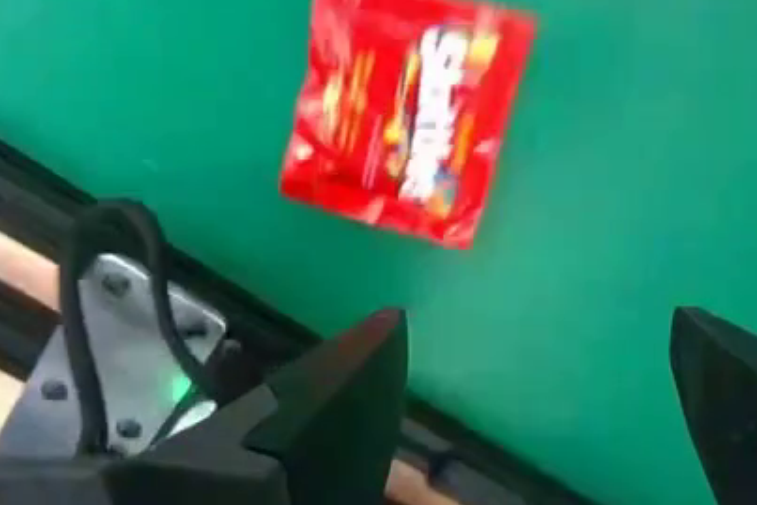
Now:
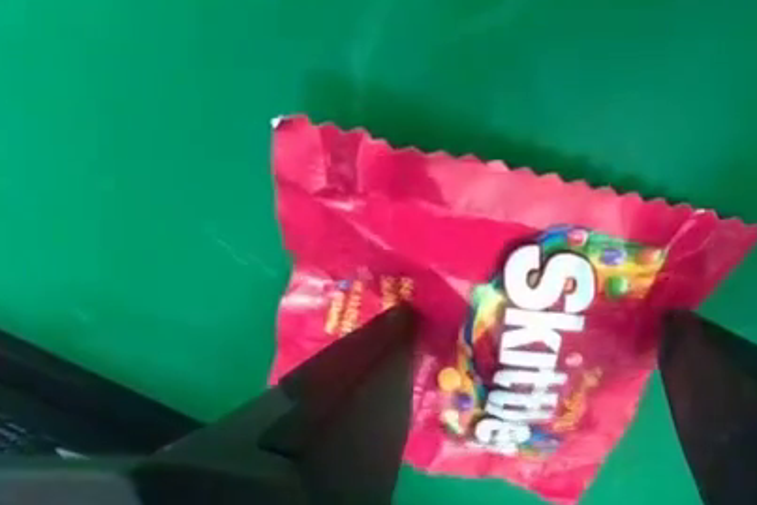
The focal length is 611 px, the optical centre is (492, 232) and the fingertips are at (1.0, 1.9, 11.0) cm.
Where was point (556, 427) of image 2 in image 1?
[454, 165]
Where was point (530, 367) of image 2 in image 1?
[435, 108]
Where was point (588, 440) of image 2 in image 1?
[472, 179]
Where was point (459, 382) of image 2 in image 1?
[396, 134]
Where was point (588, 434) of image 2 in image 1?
[472, 174]
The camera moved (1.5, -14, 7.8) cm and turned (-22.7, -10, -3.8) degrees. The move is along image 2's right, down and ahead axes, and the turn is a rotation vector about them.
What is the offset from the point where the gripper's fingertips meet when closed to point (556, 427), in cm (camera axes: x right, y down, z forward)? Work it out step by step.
Match in image 1: (454, 165)
Lens distortion: small
Corrected for the turn = (454, 165) rotated by (22.7, 10, 3.8) degrees = (579, -107)
Disparity in y = -107 - 427 = -534 px
Pixels from centre = -107 - 232 = -339 px
Depth = (focal length × move down - pixels from centre × move ahead) / disparity = (611 × (-14) - (-339) × 7.8) / (-534) = (-8554 - (-2644.2)) / (-534) = -5909.8 / (-534) = 11.1 cm
Right of the camera = (x - centre x) × depth / focal length = (556 - 492) × 11.1 / 611 = 1.2 cm
Down from the camera = (y - centre y) × depth / focal length = (427 - 232) × 11.1 / 611 = 3.5 cm
From the fingertips = (right, down, depth) - fingertips = (1.2, 3.5, 11.1) - (1.0, 1.9, 11.0) = (0.2, 1.6, 0.1) cm
Between the fingers? maybe
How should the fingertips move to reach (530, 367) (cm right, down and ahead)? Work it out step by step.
Match in image 1: (435, 108)
Lens distortion: small
Corrected for the turn = (435, 108) rotated by (22.7, 10, 3.8) degrees = (562, -184)
Disparity in y = -184 - 367 = -551 px
Pixels from centre = -184 - 232 = -416 px
Depth = (focal length × move down - pixels from centre × move ahead) / disparity = (611 × (-14) - (-416) × 7.8) / (-551) = (-8554 - (-3244.8)) / (-551) = -5309.2 / (-551) = 9.6 cm
Right of the camera = (x - centre x) × depth / focal length = (530 - 492) × 9.6 / 611 = 0.6 cm
Down from the camera = (y - centre y) × depth / focal length = (367 - 232) × 9.6 / 611 = 2.1 cm
From the fingertips = (right, down, depth) - fingertips = (0.6, 2.1, 9.6) - (1.0, 1.9, 11.0) = (-0.4, 0.2, -1.4) cm
Between the fingers? yes
